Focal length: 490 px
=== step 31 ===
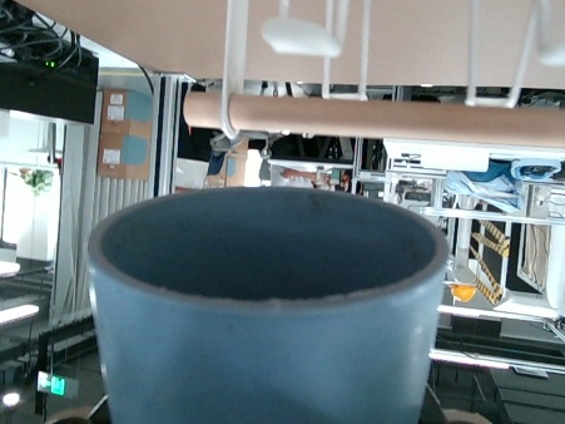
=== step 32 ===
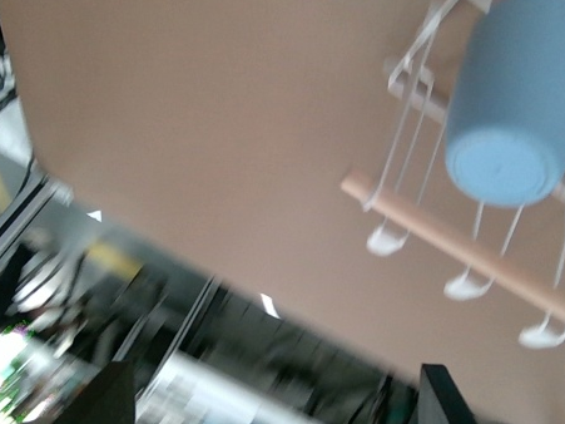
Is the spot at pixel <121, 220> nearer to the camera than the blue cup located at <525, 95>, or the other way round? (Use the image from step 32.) The blue cup located at <525, 95>.
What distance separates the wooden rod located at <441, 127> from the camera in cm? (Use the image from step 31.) 16.8cm.
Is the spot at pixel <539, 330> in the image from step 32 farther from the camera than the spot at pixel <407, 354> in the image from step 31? Yes.
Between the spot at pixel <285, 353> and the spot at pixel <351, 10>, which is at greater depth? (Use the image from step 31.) The spot at pixel <351, 10>.
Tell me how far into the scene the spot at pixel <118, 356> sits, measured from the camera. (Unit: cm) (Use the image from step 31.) 8.9cm.
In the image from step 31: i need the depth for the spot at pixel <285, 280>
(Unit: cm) 13.9cm.
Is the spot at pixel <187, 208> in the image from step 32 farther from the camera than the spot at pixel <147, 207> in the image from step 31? Yes.
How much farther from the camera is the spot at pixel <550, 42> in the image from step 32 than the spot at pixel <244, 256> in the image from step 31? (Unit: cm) 8.1cm.
